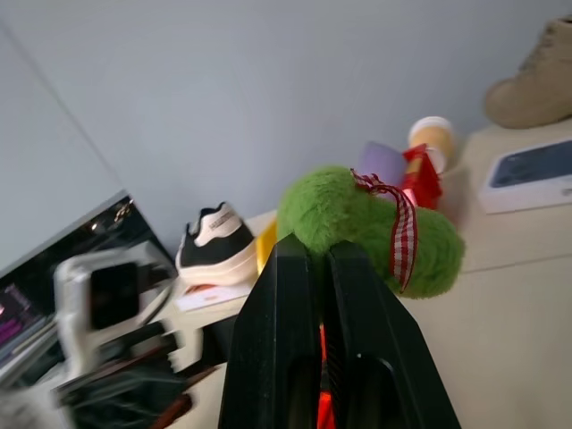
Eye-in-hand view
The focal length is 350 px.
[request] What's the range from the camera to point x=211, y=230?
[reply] Roughly 52.1cm.
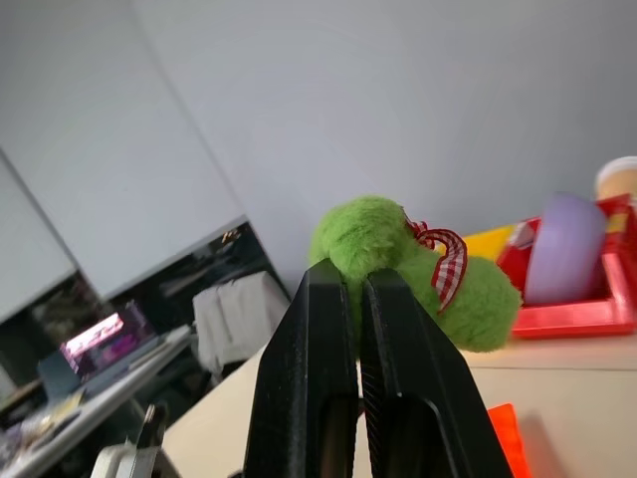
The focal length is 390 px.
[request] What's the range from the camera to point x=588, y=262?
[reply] Roughly 36.4cm.
